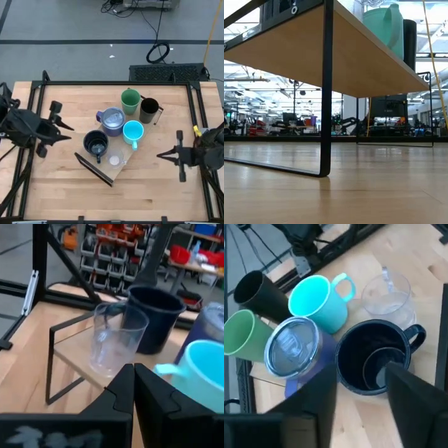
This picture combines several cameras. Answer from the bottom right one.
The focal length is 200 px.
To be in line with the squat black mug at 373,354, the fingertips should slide 3.7 centimeters right.
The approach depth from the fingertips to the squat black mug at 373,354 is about 20.3 centimeters.
